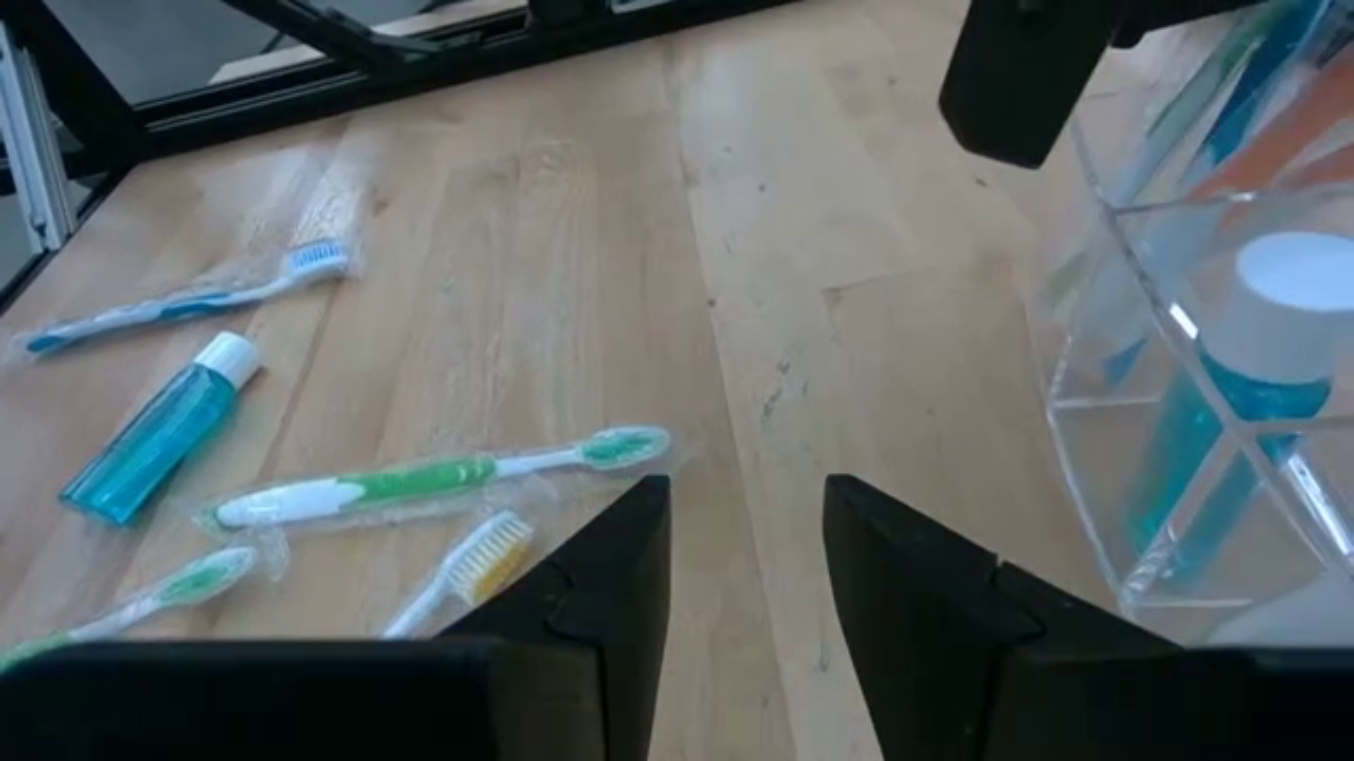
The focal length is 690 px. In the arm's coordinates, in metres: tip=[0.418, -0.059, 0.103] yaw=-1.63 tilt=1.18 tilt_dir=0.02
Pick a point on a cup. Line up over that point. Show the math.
Cup: at (1101, 457)
Going straight down, the gripper lands at: (796, 725)
Gap right in the image: about 0.103 m
Gap up in the image: about 0.069 m
Image right, in the arm's axes = (cos(yaw), sin(yaw)) = (cos(-1.63), sin(-1.63)) = (-0.059, -0.998)
Image up, in the arm's axes = (-sin(yaw), cos(yaw)) = (0.998, -0.059)
Move = gap right * image right + gap up * image up = 0.103 * (-0.059, -0.998) + 0.069 * (0.998, -0.059) = (0.063, -0.107) m
Goal = tip + move = (0.418, -0.059) + (0.063, -0.107) = (0.481, -0.166) m
Distance to move = sqrt(0.063^2 + (-0.107)^2) = 0.124 m
Already lined up (within 0.02 m)? 0.124 >= 0.02, so no
